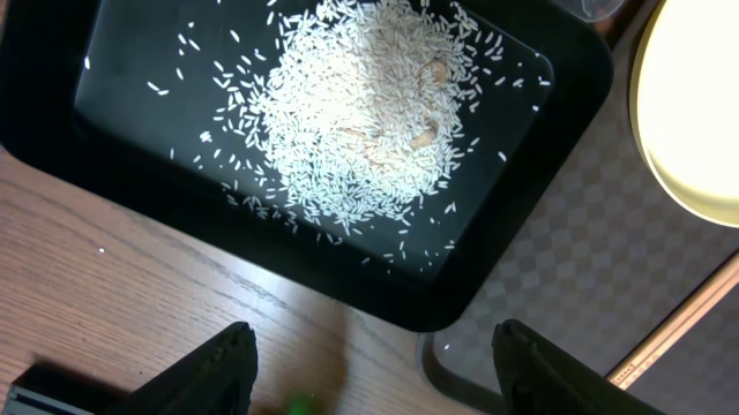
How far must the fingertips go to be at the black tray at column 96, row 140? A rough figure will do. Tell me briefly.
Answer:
About 225 mm straight-line.
